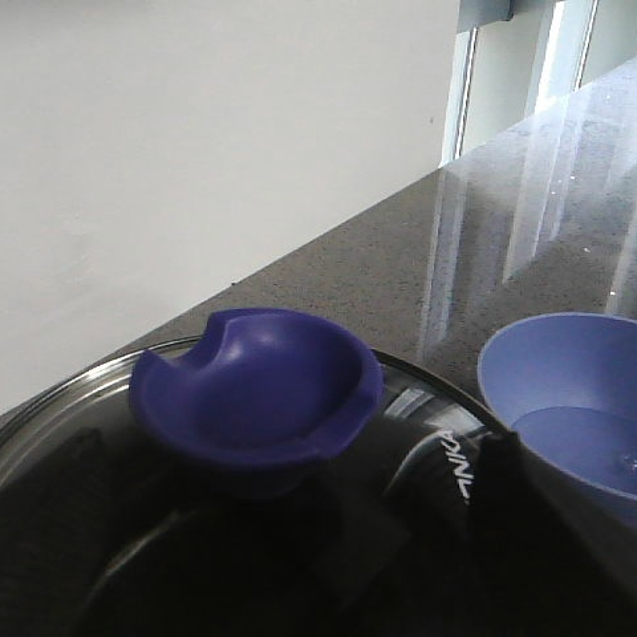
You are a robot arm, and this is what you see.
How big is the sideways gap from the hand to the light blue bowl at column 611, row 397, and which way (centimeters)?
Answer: right 19.9
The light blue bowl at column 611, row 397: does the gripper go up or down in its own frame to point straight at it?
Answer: down
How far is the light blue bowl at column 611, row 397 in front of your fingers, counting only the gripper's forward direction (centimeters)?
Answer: 25.9
